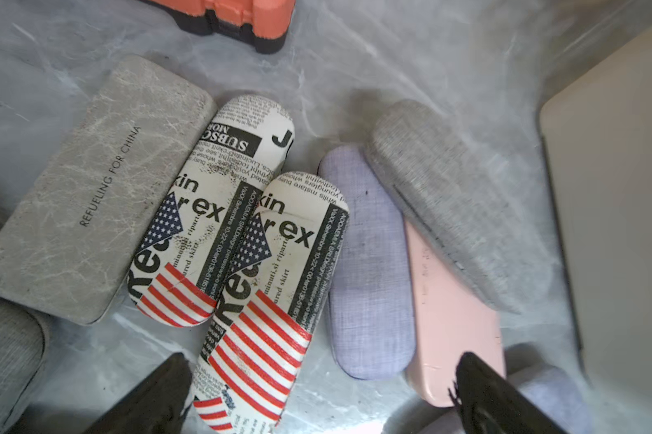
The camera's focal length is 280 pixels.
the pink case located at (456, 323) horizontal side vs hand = Right.
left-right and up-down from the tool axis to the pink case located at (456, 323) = 99 millimeters to the right and 70 millimeters down.
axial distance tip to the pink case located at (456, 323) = 84 millimeters.
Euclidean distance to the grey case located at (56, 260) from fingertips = 170 millimeters.
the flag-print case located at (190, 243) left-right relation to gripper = Left.
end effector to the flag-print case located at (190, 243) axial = 82 millimeters.
